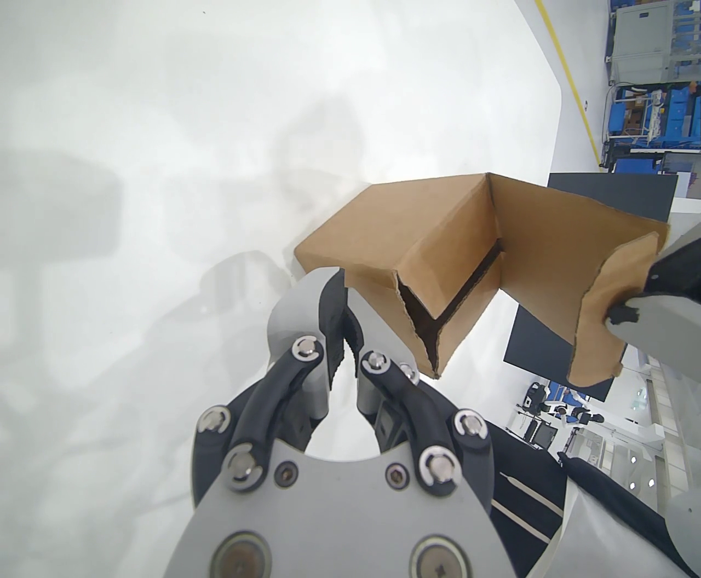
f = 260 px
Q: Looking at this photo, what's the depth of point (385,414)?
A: 7.9 centimeters
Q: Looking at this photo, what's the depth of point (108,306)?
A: 10.9 centimeters
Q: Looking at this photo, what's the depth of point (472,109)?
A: 25.4 centimeters
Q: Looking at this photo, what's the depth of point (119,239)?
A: 10.6 centimeters
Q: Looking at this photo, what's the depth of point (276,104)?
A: 13.5 centimeters
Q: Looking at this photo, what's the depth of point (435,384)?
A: 35.6 centimeters
